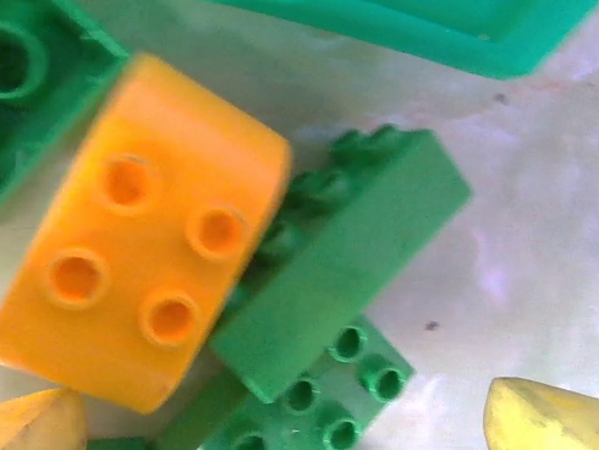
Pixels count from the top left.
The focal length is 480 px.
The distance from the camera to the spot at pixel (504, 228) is 6.0 inches.
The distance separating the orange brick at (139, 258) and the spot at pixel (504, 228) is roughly 4.7 inches.
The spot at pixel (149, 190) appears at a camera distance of 2.9 inches.
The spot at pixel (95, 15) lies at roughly 4.0 inches from the camera.
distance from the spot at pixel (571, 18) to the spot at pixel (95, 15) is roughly 4.0 inches
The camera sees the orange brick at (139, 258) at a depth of 3.0 inches.
